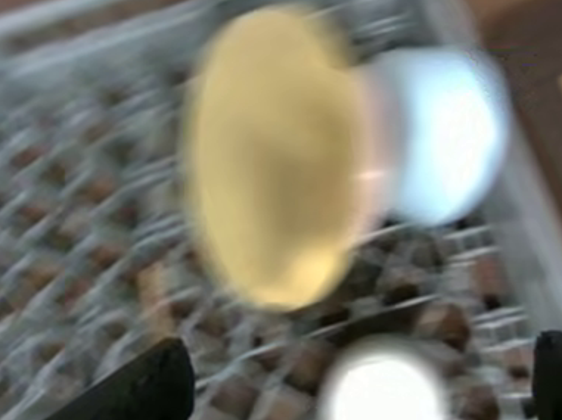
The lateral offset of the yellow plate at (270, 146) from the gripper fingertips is 44 millimetres to the left.
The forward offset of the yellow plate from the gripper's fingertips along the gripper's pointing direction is 175 millimetres.
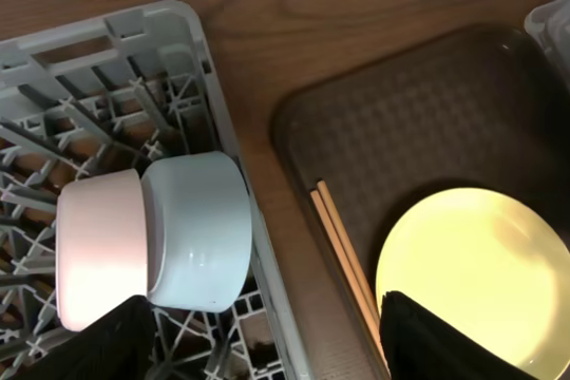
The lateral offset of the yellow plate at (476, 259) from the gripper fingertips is 207 millimetres to the right.
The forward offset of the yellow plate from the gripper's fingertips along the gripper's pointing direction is 193 millimetres.
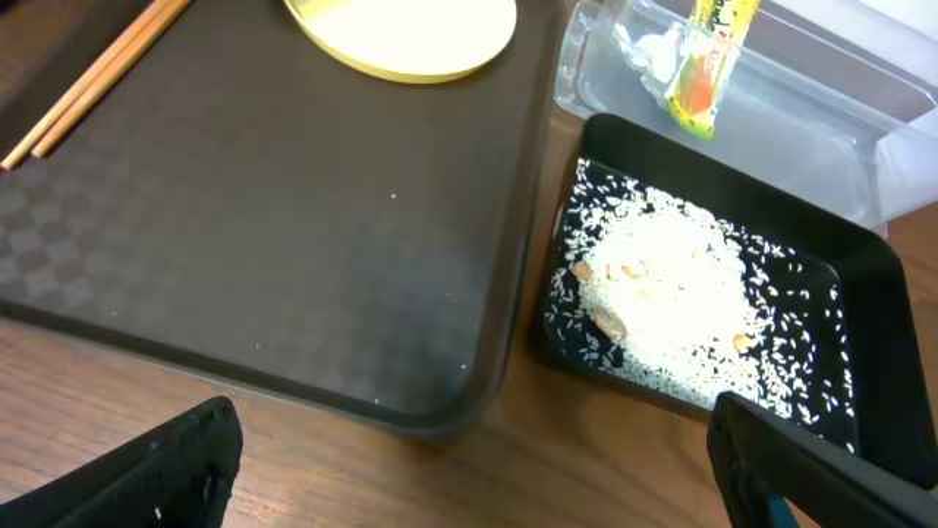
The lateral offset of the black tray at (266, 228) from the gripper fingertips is 118 millimetres to the left.
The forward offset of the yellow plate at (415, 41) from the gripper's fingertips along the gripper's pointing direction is 328 millimetres.
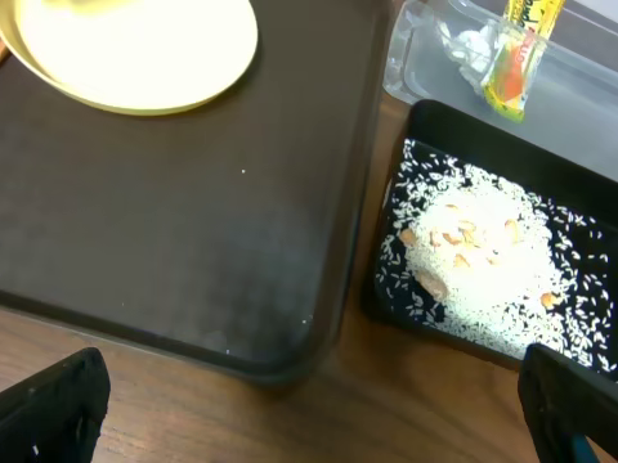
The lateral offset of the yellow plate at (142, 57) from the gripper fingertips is 130 millimetres to the left.
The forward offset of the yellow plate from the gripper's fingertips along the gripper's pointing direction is 280 millimetres.
